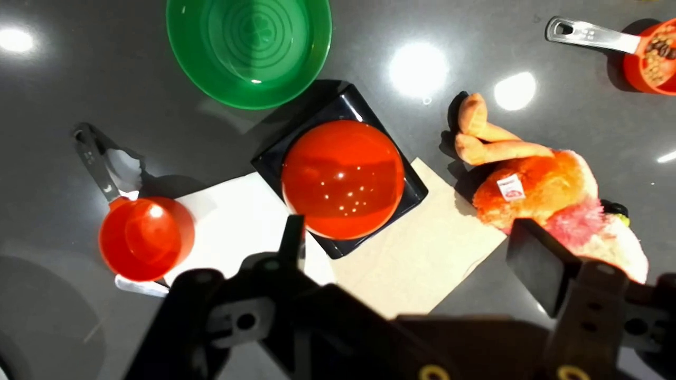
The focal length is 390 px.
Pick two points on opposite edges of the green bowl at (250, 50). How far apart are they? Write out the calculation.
True size ≈ 11.3 cm
Opposite edges: (174, 54), (327, 54)
Size in pixels = 327 - 174 = 153 px
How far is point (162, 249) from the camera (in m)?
0.373
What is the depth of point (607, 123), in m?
0.371
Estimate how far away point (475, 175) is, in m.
0.378
